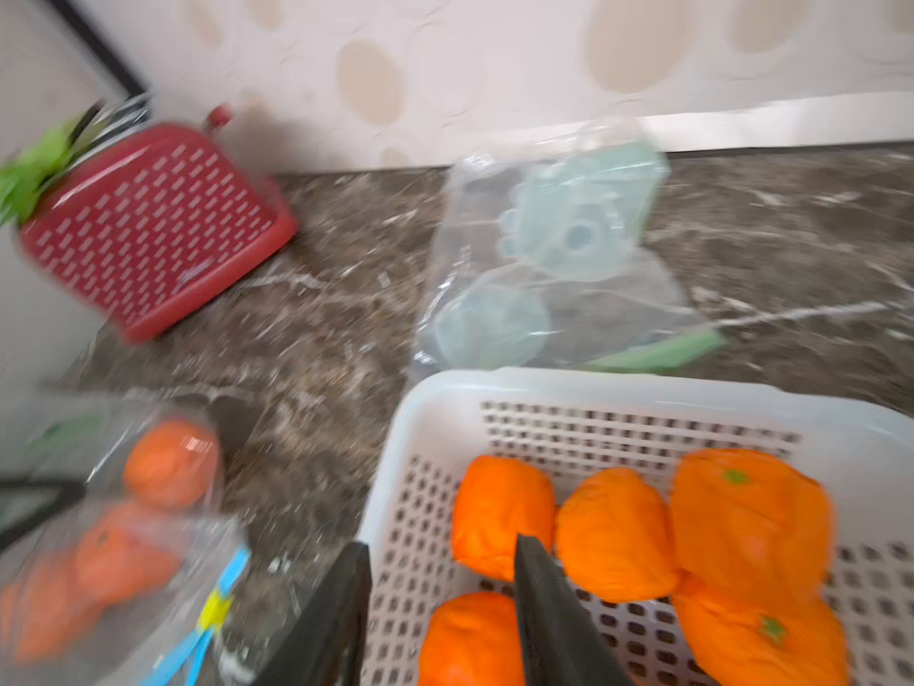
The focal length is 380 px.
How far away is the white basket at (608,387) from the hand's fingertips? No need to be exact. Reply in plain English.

15 cm in a straight line.

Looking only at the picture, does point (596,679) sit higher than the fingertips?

No.

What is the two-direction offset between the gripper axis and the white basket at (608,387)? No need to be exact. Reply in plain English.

It's 9 cm right and 3 cm down in the gripper's frame.

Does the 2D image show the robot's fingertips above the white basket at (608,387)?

No.

